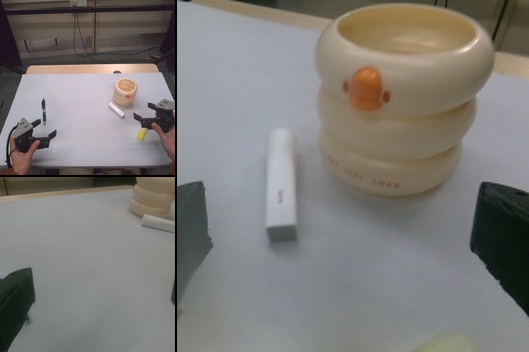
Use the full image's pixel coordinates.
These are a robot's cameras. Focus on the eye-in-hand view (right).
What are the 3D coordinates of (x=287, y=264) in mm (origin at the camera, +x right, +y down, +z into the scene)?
(-39, 52, 184)

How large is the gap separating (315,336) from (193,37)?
431 millimetres

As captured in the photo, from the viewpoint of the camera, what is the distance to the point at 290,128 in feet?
0.914

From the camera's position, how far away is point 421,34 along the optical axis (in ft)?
0.713

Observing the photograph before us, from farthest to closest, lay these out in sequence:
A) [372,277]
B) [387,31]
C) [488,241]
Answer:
[387,31]
[372,277]
[488,241]

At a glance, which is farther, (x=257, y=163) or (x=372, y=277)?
(x=257, y=163)

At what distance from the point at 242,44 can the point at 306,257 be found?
1.080 ft

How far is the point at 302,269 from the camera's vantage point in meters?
0.184

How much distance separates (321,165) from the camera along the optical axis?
0.809ft

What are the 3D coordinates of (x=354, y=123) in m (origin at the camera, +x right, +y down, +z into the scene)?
(0.001, -0.030, 0.187)

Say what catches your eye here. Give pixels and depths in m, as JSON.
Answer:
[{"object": "white stick", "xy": [282, 183], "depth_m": 0.203}, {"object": "holder", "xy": [400, 99], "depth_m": 0.166}]

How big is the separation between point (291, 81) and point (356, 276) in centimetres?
23.1

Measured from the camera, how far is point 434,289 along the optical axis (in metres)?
0.181

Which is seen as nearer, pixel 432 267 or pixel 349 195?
pixel 432 267

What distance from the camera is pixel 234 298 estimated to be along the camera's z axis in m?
0.168

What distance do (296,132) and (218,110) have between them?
0.087 m

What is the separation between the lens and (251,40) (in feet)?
1.353

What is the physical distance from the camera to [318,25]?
0.505 m
